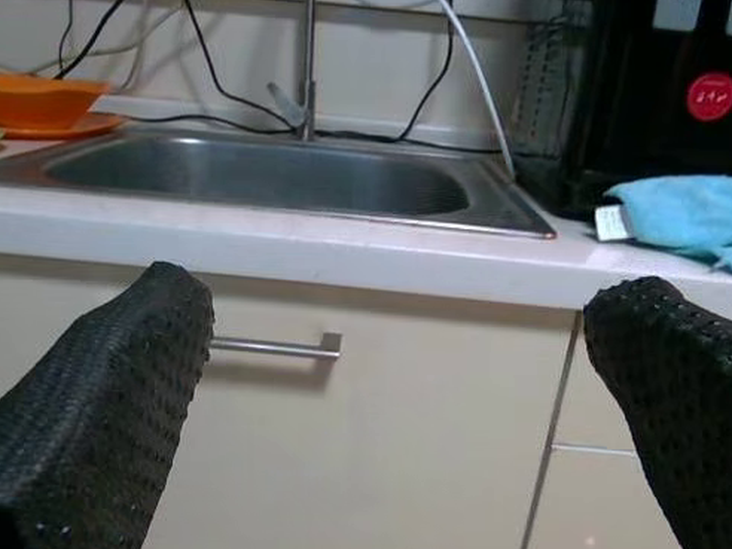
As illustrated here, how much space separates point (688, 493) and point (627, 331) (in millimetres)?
24

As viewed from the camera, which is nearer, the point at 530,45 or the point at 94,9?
the point at 530,45

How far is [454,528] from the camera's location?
0.544 m

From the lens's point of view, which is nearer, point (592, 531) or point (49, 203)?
point (49, 203)

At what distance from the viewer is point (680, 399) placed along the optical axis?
3.10 inches

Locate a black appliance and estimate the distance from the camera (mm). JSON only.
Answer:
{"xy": [726, 67], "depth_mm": 561}

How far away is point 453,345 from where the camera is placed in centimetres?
47.5

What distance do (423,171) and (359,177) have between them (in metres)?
0.098

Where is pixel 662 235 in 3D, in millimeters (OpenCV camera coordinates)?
(243, -32, 484)

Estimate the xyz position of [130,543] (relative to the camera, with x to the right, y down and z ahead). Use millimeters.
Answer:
(-28, 32, 72)

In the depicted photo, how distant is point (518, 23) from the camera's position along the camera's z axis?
0.871 m

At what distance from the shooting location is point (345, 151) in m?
0.861

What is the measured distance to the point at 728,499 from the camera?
70 mm

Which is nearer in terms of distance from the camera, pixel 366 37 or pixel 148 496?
pixel 148 496

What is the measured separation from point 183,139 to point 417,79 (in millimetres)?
365

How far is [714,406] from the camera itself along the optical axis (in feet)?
0.236

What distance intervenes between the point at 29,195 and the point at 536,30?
1.914 feet

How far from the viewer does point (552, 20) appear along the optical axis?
25.80 inches
